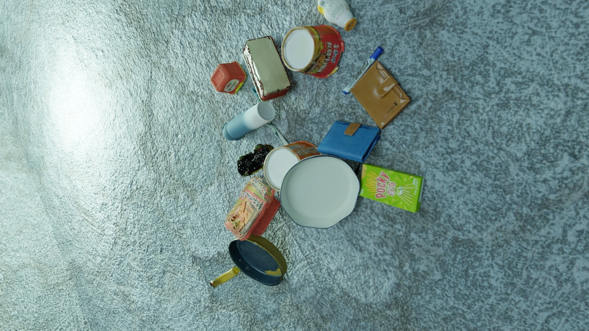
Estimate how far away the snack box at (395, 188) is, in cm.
103.0
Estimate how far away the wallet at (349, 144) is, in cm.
105.2
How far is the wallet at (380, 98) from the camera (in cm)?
101.2
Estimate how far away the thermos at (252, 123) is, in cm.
128.0
